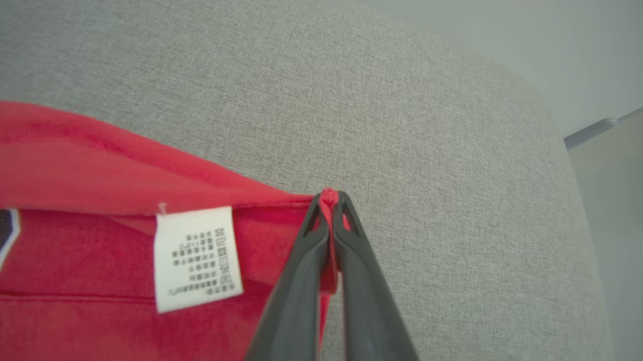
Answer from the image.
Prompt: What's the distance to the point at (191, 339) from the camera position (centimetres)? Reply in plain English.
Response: The point at (191, 339) lies at roughly 10.9 cm from the camera.

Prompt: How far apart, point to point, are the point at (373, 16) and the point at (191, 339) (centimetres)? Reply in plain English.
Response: The point at (191, 339) lies at a distance from the point at (373, 16) of about 31.1 cm.

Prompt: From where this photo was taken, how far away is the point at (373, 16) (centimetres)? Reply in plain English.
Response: The z-distance from the camera to the point at (373, 16) is 26.2 cm.

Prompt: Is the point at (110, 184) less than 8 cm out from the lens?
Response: nope

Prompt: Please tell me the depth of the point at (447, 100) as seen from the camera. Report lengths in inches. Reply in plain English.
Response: The point at (447, 100) has a depth from the camera of 9.2 in.

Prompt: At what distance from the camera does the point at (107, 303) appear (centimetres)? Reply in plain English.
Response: The camera sees the point at (107, 303) at a depth of 10.6 cm.

